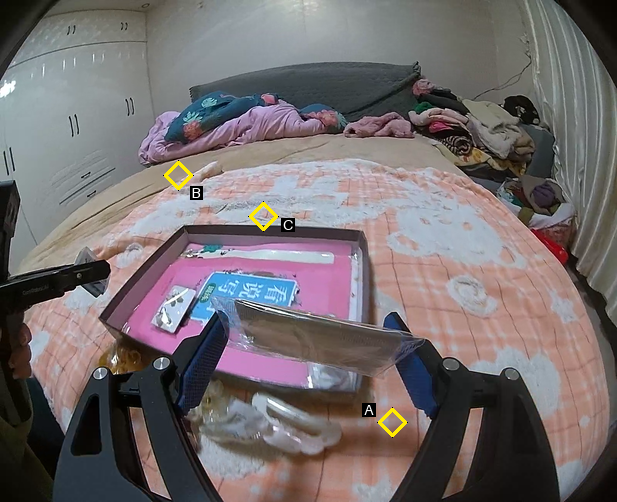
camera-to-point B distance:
947 millimetres
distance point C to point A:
403 millimetres
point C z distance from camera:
455 millimetres
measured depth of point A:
149 millimetres
